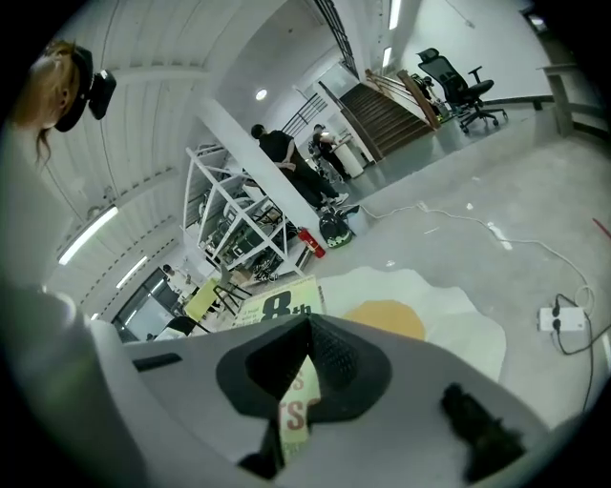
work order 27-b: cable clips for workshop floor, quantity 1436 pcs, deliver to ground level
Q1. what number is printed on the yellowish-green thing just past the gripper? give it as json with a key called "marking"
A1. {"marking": "8th"}

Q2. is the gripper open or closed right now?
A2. the gripper looks closed, with its two dark fingertips meeting in the middle.

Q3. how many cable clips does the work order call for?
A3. the work order calls for 1436 pcs of cable clips.

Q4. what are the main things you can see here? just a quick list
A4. people, stairs, office chair, fire extinguisher, power strip, white metal frame, egg-shaped mat, gripper

Q5. Can you tell how far the spot @ (278, 308) is from the camera? [m] Just the number.
A5. 0.24

